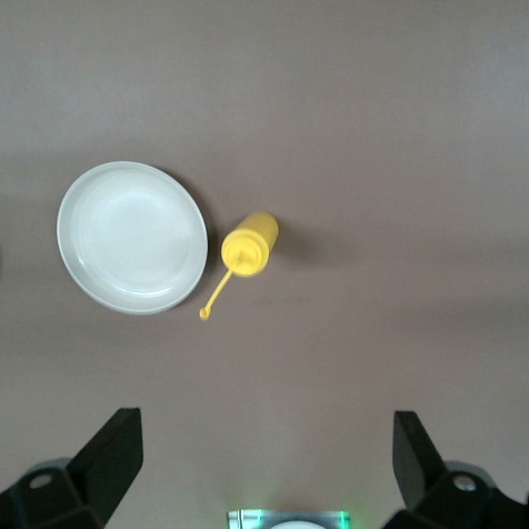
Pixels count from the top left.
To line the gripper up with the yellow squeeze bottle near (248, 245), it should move 0.037 m to the left and 0.048 m up.
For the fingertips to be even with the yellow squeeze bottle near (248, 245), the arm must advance 0.265 m.
